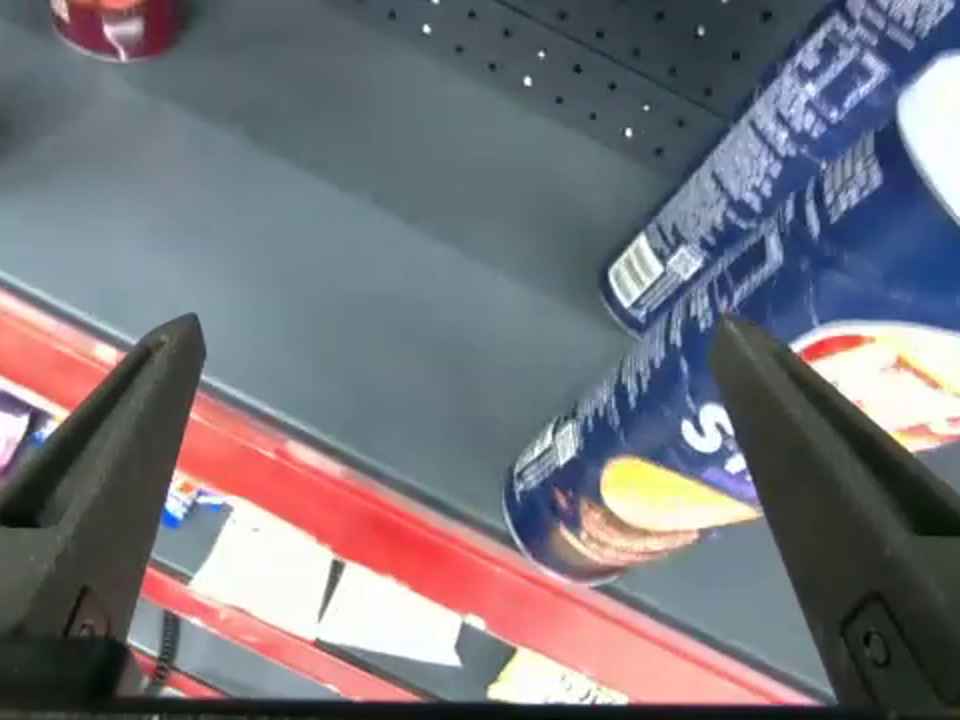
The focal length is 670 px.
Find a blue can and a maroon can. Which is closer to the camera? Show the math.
Blue can: pixel (873, 41), depth ≈ 23.0 cm
Maroon can: pixel (121, 31), depth ≈ 35.1 cm
Comparison: 23.0 < 35.1
Closer to the camera: blue can
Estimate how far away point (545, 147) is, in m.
0.43
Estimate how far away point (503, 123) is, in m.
0.43
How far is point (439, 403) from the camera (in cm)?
30.7
